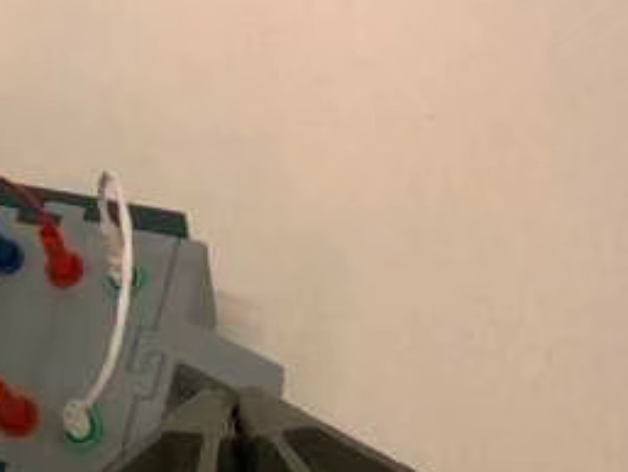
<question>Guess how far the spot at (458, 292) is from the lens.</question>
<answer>46.5 centimeters.</answer>
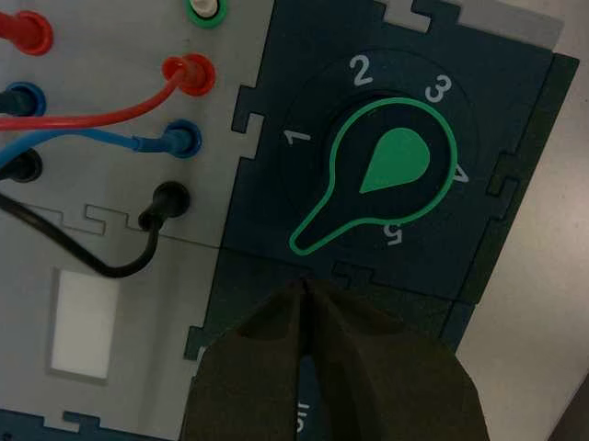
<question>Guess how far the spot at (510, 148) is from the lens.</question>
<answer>15.0 centimeters.</answer>
